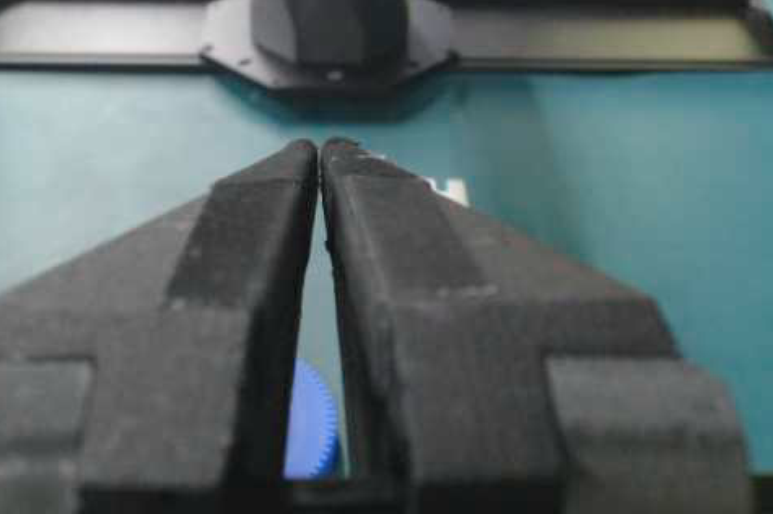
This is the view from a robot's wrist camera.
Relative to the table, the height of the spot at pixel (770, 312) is 0.000 meters.
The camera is 0.392 meters above the table.
